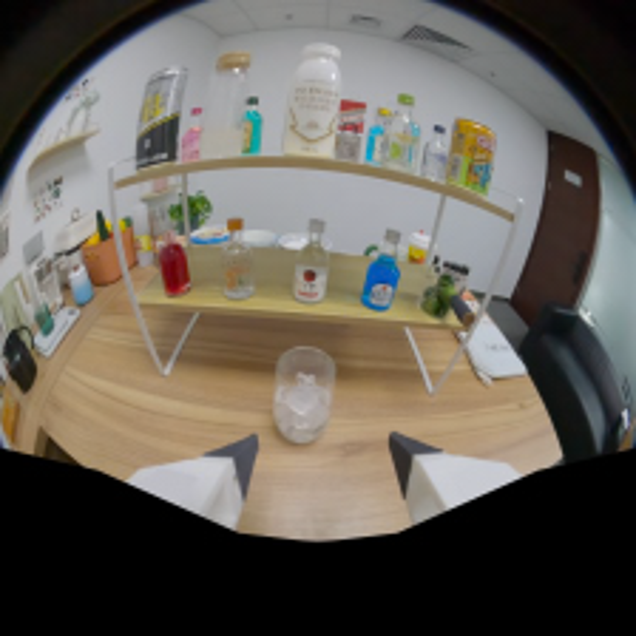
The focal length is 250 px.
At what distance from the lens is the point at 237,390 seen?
1.217 ft

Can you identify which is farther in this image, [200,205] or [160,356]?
[200,205]

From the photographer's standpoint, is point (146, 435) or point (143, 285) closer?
point (146, 435)

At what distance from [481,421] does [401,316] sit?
27.1 centimetres

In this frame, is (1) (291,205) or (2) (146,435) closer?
(2) (146,435)

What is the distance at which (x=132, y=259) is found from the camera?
25.71 inches

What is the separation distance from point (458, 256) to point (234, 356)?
242.9 cm

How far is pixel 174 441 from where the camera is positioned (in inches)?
10.95

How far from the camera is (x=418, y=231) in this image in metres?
2.004

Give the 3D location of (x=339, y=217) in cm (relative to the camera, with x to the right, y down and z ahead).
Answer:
(17.6, -85.6, 194.4)

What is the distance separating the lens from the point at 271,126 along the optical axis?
1458 millimetres

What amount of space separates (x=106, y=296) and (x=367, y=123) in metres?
2.009

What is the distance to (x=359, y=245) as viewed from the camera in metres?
2.097

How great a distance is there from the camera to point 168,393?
1.118ft

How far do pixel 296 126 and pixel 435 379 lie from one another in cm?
45.8

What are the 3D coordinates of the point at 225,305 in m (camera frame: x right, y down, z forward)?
(-0.111, -0.017, 0.283)

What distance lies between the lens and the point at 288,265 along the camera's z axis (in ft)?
1.260

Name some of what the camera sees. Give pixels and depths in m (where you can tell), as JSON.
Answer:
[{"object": "large white bottle", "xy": [313, 100]}, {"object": "wooden table", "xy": [171, 413], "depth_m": 0.314}, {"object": "red label", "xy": [310, 265], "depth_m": 0.268}, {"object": "red-liquid bottle", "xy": [174, 265], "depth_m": 0.260}, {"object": "two-tier wooden shelf", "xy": [327, 302], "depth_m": 0.309}, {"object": "blue bottle", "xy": [381, 276], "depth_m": 0.277}]
